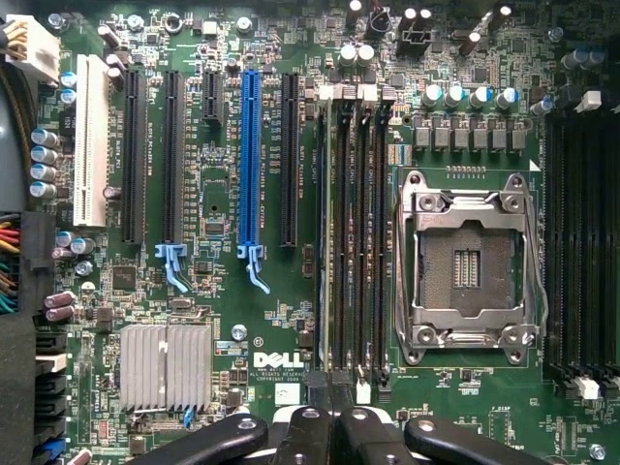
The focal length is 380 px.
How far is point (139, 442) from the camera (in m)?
0.202
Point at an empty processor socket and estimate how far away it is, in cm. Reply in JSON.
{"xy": [470, 258], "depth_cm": 20.7}
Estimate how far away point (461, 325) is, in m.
0.203
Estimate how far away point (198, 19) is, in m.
0.206
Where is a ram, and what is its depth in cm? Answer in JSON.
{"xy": [324, 233], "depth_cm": 20.1}
